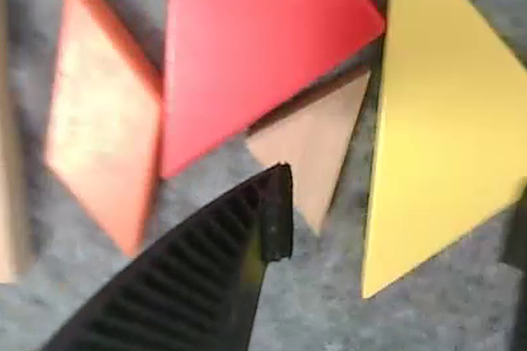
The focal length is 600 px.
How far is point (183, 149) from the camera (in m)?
0.14
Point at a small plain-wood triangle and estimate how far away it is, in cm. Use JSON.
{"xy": [313, 138], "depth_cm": 14.6}
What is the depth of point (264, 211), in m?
0.12
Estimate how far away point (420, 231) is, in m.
0.15
